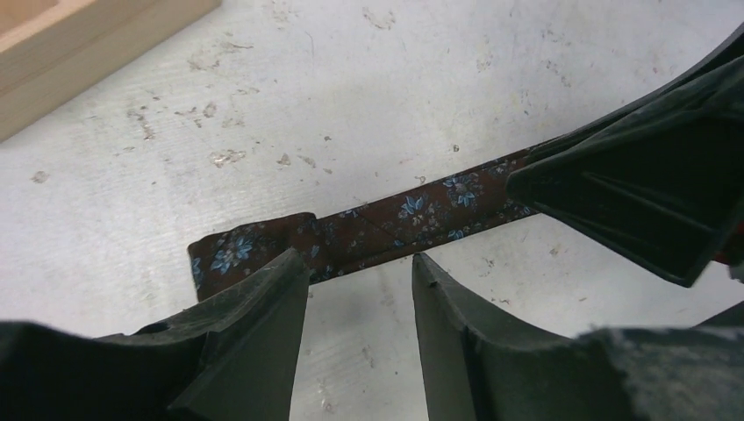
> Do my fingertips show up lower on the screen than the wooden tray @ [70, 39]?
Yes.
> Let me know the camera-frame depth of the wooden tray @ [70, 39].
Around 189mm.
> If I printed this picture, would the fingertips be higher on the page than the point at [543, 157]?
No.
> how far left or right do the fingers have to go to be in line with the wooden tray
Left 147mm.
